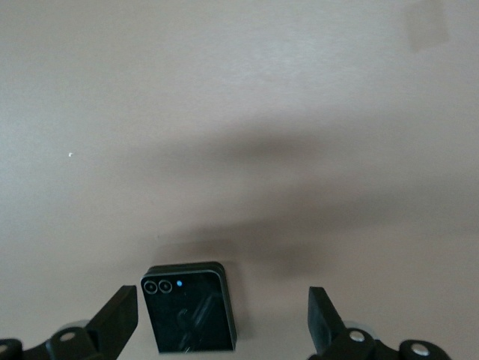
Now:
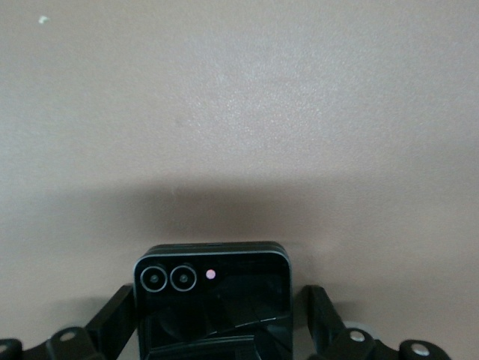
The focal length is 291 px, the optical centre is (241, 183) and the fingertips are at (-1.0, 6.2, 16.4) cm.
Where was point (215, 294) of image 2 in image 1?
[183, 293]
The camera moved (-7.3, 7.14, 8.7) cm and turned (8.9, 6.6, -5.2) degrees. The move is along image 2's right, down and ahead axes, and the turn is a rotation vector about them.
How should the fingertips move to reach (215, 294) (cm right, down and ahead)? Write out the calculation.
Match in image 1: (183, 293)
Lens distortion: small
With the camera's turn undone = (183, 293) rotated by (-8.9, -6.6, 5.2) degrees = (128, 345)
Disparity in x = 128 - 215 = -87 px
Pixels from centre = 128 - 241 = -113 px
Depth = (focal length · move right - pixels from centre · move ahead) / disparity = (291 · (-7.3) - (-113) · 8.7) / (-87) = (-2124.3 - (-983.1)) / (-87) = -1141.2 / (-87) = 13.1 cm
Right of the camera = (x - centre x) · depth / focal length = (215 - 241) · 13.1 / 291 = -1.2 cm
Down from the camera = (y - centre y) · depth / focal length = (294 - 183) · 13.1 / 291 = 5.0 cm
Offset = (right, down, depth) - fingertips = (-1.2, 5.0, 13.1) - (-1.0, 6.2, 16.4) = (-0.2, -1.2, -3.3) cm
Between the fingers? maybe
